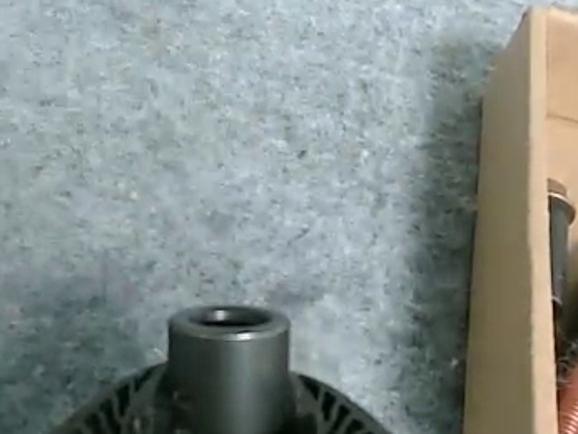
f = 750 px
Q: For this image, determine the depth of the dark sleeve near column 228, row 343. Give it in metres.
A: 0.109m
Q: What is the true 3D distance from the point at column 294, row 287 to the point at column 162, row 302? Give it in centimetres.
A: 3.6cm
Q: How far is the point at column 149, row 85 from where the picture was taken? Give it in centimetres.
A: 23.4cm
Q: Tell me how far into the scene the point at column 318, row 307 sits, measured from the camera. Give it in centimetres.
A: 20.3cm
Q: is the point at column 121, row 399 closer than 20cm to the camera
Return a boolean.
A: True
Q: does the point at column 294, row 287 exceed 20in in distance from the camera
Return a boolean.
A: False
